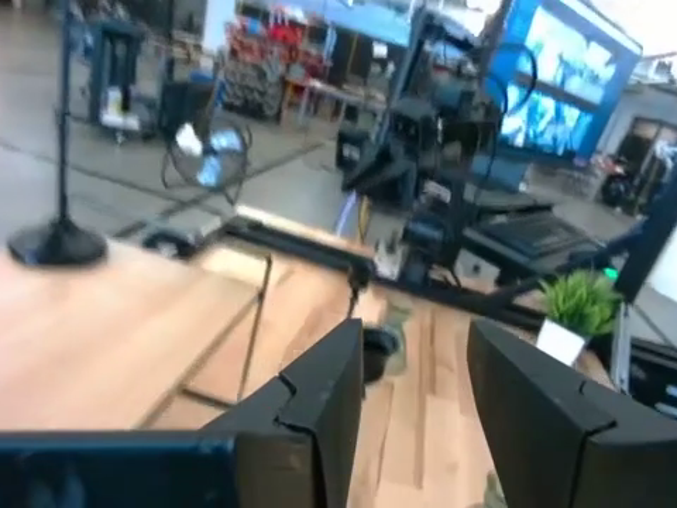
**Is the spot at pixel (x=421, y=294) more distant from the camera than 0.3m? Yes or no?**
Yes.

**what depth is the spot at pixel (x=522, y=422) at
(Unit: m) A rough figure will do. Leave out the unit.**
0.07

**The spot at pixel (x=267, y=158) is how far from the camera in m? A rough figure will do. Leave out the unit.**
3.73

